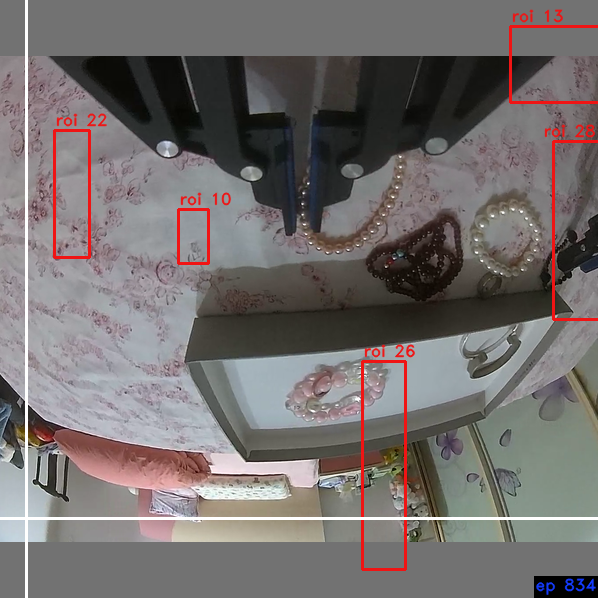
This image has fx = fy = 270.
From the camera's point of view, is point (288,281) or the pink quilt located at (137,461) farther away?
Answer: The pink quilt located at (137,461).
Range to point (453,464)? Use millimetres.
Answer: ~1396mm.
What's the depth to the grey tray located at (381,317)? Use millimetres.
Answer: ~161mm.
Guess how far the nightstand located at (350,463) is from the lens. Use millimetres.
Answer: ~1655mm.
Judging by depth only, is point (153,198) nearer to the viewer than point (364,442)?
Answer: Yep.
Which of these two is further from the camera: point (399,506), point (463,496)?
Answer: Point (399,506).
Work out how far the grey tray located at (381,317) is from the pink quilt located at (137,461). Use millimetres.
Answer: ~1189mm.
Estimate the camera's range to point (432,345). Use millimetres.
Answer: ~210mm.
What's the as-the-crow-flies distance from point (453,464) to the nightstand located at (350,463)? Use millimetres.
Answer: ~739mm.
